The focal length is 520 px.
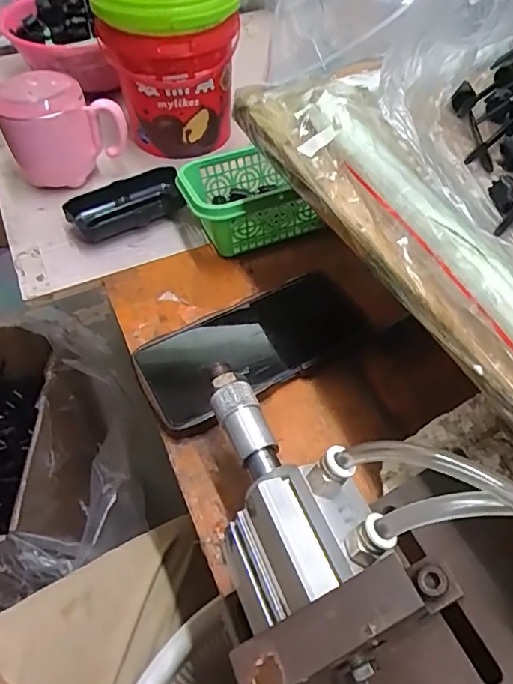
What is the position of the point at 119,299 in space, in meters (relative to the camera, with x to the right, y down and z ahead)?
(-0.112, -0.036, 0.433)

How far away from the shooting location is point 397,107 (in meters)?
0.253

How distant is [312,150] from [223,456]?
198 mm

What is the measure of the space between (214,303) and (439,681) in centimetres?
28.7

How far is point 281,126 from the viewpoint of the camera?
0.331 metres

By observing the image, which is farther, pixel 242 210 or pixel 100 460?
pixel 100 460

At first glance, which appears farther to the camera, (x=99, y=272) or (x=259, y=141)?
(x=99, y=272)

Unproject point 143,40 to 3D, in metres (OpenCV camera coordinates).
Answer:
(-0.098, -0.262, 0.446)

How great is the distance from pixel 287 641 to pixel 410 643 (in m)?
0.078

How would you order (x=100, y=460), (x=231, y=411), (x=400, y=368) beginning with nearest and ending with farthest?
1. (x=231, y=411)
2. (x=400, y=368)
3. (x=100, y=460)

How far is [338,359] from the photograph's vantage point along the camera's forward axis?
1.242 feet

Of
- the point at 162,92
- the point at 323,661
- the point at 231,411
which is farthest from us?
the point at 162,92

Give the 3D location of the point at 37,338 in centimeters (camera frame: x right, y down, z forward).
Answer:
(-31.9, -0.7, 77.8)

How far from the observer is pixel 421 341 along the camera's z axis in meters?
0.380

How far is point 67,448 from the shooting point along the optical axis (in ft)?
2.338

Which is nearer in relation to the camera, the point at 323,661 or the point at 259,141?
the point at 323,661

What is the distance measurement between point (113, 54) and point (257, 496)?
0.444m

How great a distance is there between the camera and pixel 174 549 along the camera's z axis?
1.599ft

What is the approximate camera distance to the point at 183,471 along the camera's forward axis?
1.100 ft

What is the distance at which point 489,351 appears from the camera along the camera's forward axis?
21.0cm

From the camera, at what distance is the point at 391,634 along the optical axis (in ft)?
0.784

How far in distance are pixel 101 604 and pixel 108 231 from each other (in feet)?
1.039

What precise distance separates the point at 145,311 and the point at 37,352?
456 millimetres
